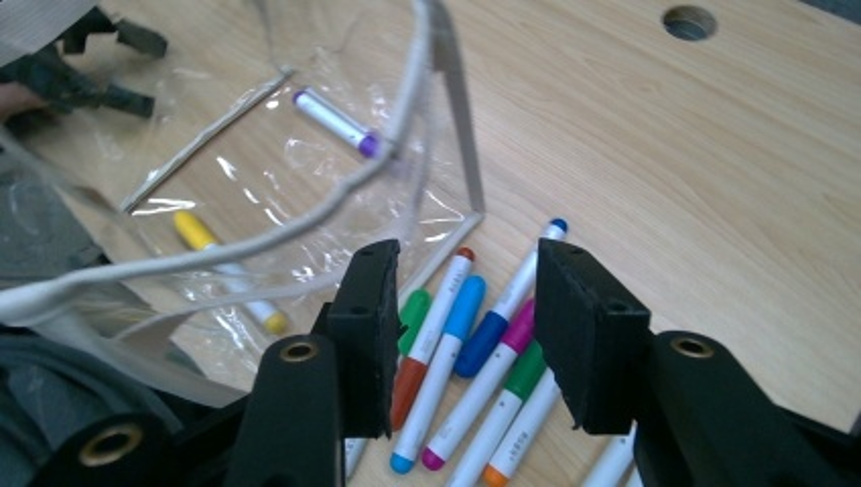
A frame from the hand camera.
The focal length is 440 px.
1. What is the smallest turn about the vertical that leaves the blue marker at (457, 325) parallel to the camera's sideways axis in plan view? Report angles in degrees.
66
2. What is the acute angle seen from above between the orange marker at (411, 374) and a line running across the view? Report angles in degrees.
67
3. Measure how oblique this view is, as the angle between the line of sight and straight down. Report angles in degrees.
25
